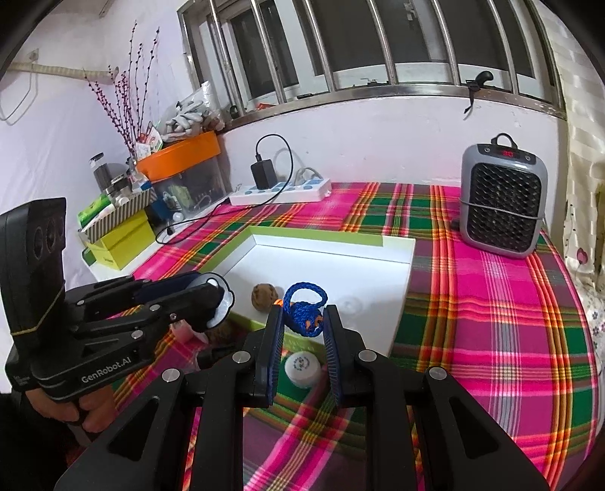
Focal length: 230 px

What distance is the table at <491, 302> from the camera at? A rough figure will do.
Around 7 inches
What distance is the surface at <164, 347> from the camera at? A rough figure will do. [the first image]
Around 9 inches
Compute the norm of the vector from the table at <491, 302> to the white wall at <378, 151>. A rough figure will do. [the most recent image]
Around 16 inches
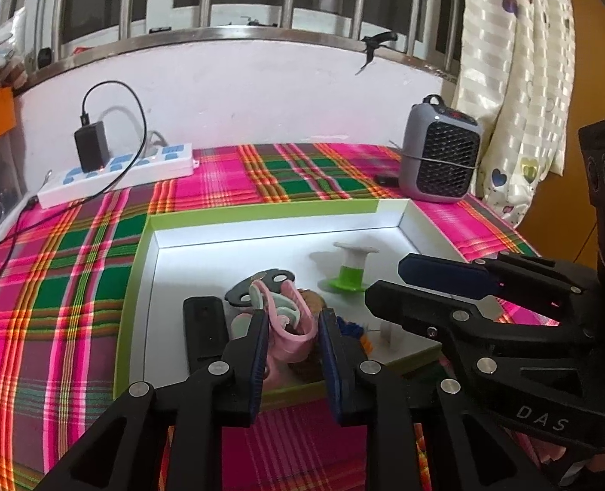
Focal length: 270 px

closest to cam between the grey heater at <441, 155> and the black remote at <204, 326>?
The black remote
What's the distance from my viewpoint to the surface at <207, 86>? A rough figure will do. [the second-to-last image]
Around 20 inches
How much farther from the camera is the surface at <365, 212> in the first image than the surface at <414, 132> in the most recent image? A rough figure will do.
4 inches
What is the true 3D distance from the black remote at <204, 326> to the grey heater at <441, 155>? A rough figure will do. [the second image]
Around 13 inches
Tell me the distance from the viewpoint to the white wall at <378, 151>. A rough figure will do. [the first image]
Around 18 inches
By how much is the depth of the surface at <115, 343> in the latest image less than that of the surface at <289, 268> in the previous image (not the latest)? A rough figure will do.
7 inches
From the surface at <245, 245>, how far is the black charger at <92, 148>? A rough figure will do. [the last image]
Around 11 inches
